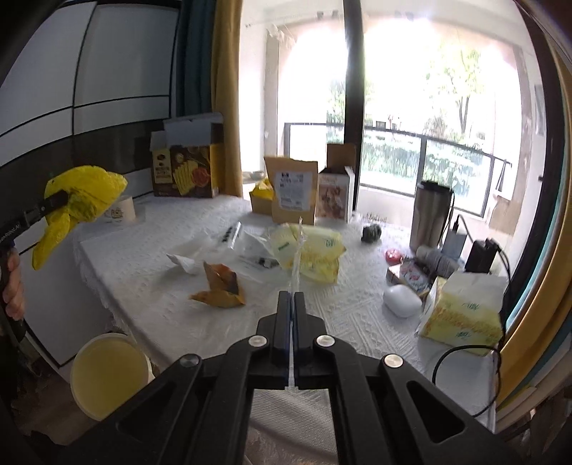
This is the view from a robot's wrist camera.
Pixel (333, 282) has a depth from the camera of 36cm.
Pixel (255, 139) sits 221cm from the camera.
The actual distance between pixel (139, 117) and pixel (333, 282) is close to 109cm.
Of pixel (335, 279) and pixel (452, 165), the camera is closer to pixel (335, 279).
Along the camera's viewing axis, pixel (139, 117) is 74cm out.
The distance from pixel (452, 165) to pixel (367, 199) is 96cm.
